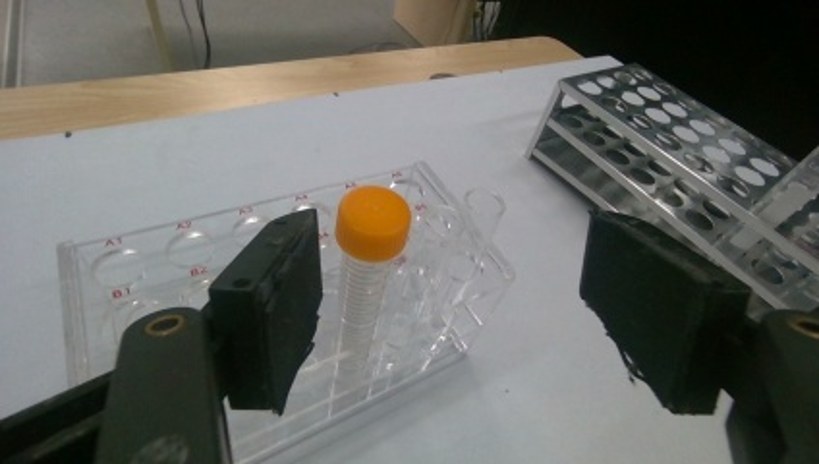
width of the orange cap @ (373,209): 0.020m
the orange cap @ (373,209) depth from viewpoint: 0.117m
